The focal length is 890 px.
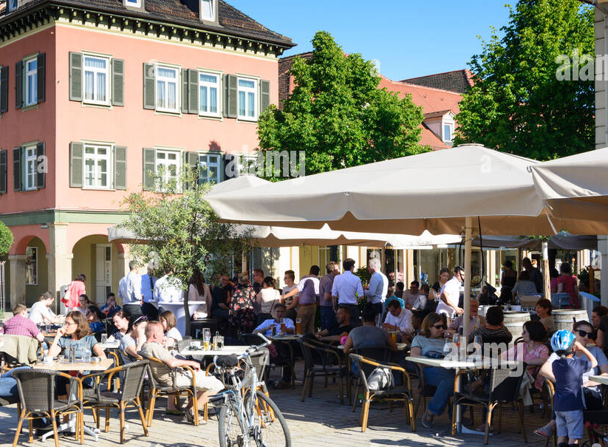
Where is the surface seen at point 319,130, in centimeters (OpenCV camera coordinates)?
(52, -317, 3035)

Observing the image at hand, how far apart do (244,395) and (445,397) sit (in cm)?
280

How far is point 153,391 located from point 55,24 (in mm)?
22072

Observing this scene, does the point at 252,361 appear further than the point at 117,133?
No

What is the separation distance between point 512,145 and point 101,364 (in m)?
20.5

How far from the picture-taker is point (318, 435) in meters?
9.16

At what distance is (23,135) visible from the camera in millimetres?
30886

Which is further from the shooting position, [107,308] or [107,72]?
[107,72]

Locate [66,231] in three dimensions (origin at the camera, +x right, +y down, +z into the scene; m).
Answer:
(-7.89, 0.27, 29.26)

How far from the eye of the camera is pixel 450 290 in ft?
50.9

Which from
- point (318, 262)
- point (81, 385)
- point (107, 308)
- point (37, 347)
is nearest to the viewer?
point (81, 385)

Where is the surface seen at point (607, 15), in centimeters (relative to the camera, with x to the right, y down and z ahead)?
(589, -403, 1747)

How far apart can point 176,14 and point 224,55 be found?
7.97ft

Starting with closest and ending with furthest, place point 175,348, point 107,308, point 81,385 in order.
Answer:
point 81,385 < point 175,348 < point 107,308

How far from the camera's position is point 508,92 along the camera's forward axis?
28.0 meters

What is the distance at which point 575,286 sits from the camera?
20140 mm

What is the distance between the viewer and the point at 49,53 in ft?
96.3

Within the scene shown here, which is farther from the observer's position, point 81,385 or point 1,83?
point 1,83

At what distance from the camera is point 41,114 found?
29.8 meters

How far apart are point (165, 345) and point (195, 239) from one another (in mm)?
7001

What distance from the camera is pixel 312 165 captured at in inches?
1193

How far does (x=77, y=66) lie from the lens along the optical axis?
29.5 meters

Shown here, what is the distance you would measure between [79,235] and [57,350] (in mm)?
20165
